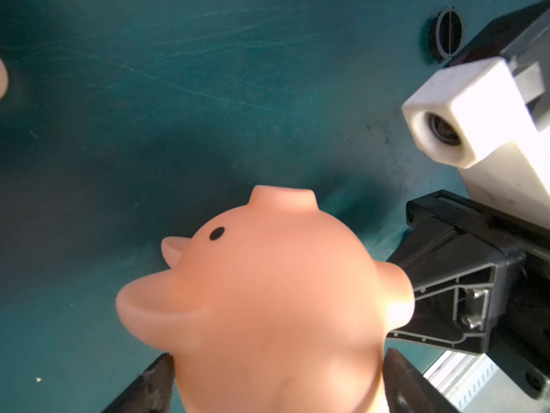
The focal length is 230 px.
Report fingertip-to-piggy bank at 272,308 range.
About 2.8 centimetres straight-line.

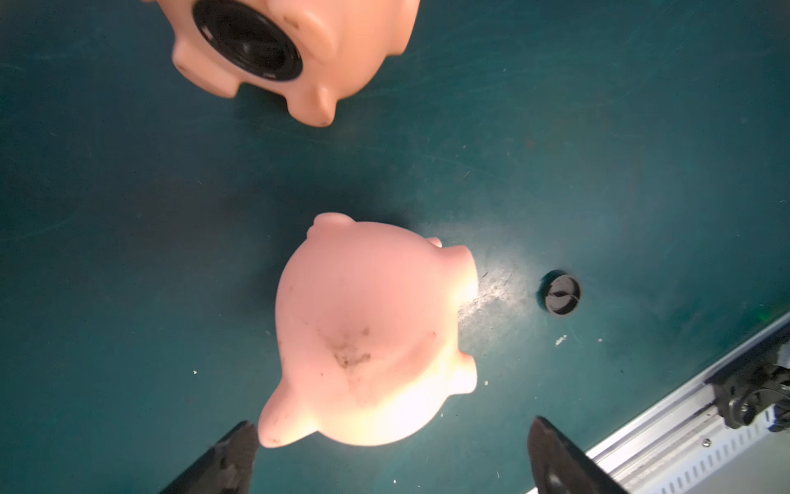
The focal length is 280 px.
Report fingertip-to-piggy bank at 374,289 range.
About 4.5 centimetres straight-line.

